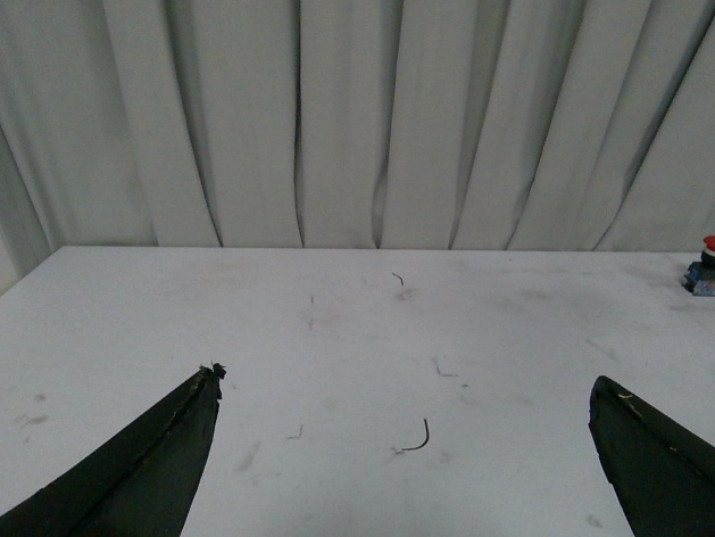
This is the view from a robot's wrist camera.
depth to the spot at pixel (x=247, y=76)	534 millimetres
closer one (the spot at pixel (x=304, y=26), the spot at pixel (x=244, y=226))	The spot at pixel (x=304, y=26)
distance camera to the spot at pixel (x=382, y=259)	668 millimetres
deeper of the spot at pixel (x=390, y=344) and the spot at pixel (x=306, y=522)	The spot at pixel (x=390, y=344)
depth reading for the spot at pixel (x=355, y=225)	665 millimetres
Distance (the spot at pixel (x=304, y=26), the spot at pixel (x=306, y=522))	483 millimetres
